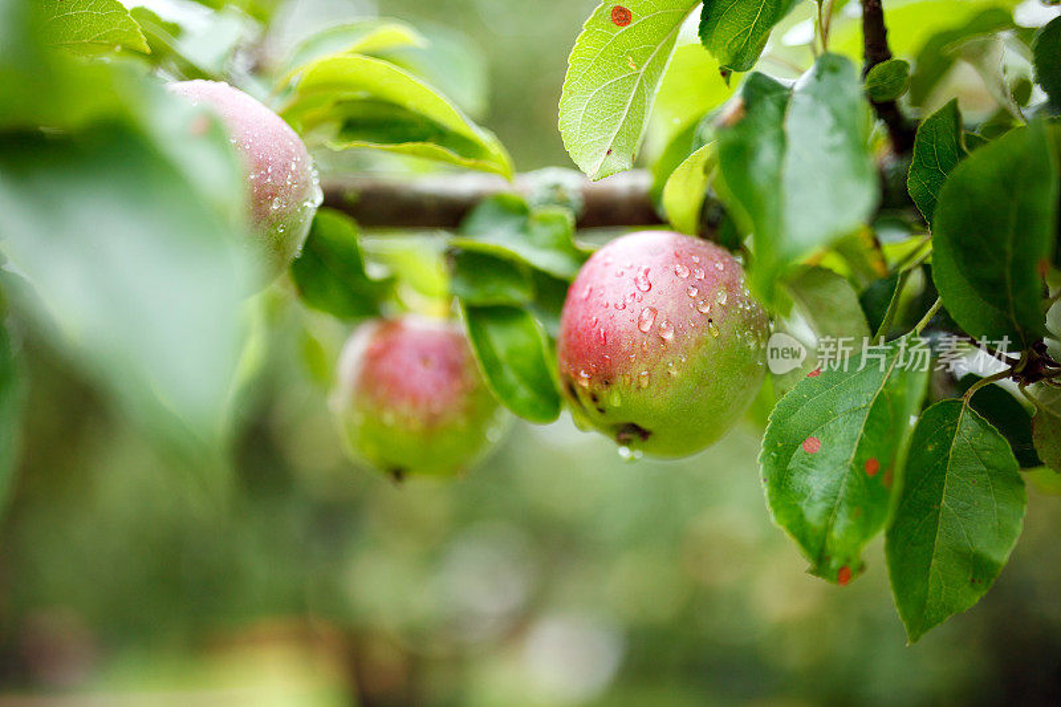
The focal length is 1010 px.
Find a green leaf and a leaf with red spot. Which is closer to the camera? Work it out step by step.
Green leaf: at (797, 166), depth ≈ 24.0 cm
Leaf with red spot: at (840, 456), depth ≈ 28.2 cm
Depths: 24.0 < 28.2
Closer to the camera: green leaf
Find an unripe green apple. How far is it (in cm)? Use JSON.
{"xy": [662, 342], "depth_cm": 32.3}
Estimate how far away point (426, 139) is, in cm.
36.5
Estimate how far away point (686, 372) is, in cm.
32.3
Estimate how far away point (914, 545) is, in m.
0.291
